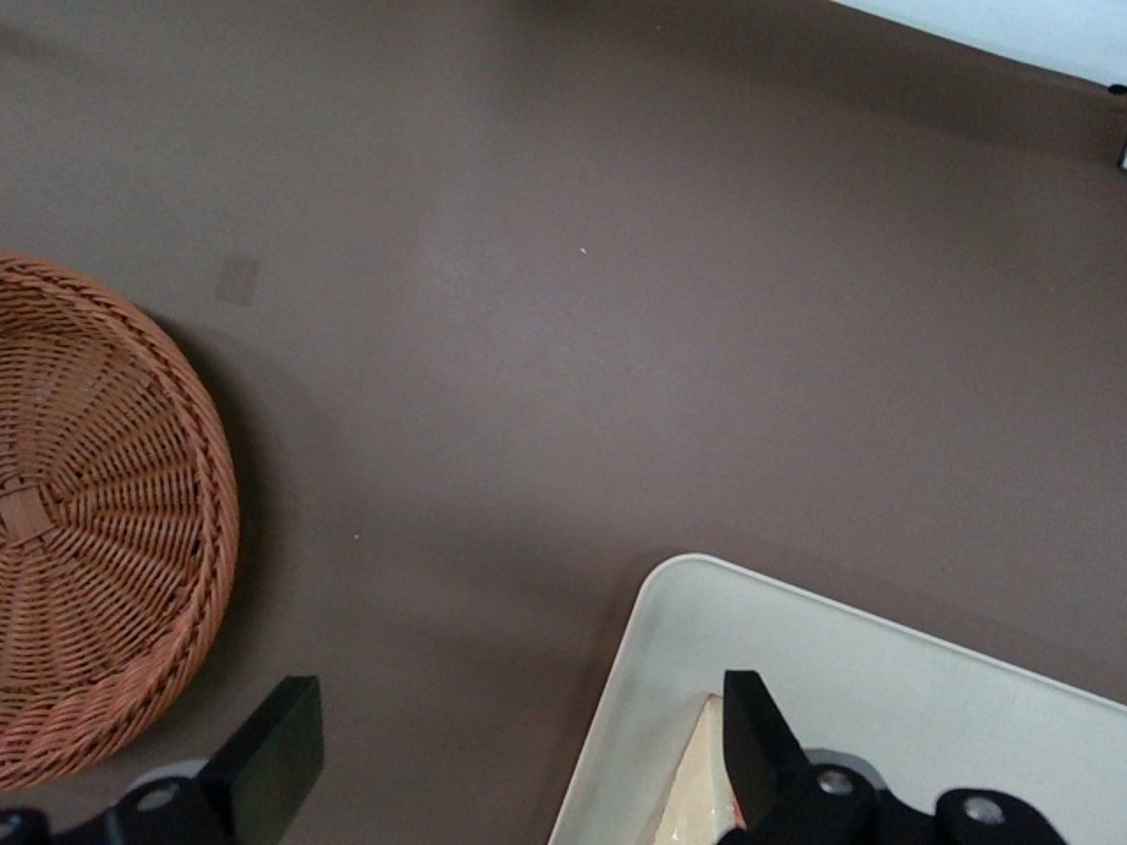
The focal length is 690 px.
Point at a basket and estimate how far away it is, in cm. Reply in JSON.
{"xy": [87, 530], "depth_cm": 40.9}
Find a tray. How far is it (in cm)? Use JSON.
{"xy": [846, 687], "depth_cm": 40.1}
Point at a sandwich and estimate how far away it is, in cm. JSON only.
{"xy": [701, 775], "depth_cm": 40.0}
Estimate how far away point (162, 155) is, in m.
0.43
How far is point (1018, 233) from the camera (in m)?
0.41
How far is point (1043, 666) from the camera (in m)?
0.40
